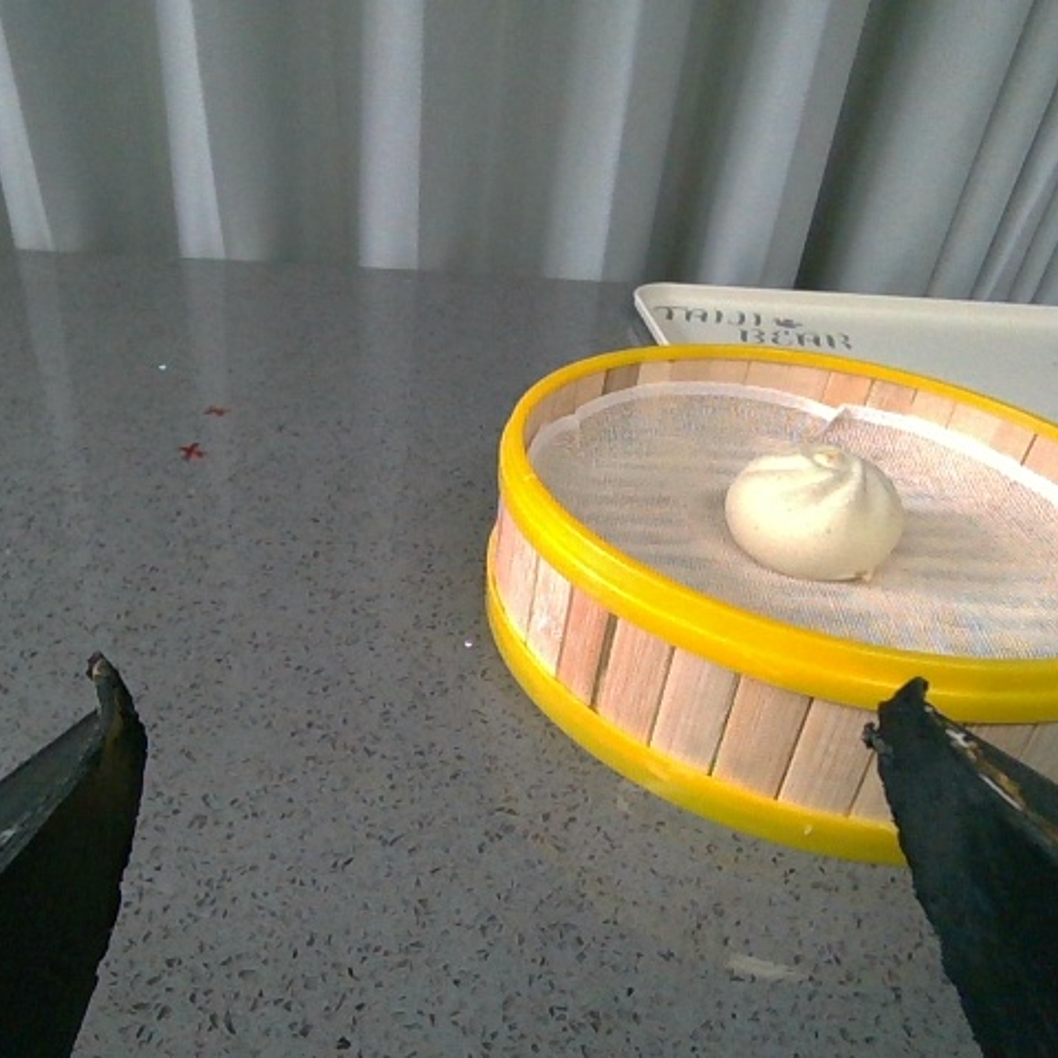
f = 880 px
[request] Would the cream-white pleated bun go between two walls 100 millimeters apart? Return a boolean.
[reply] true
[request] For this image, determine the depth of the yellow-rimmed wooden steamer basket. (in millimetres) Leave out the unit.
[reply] 237
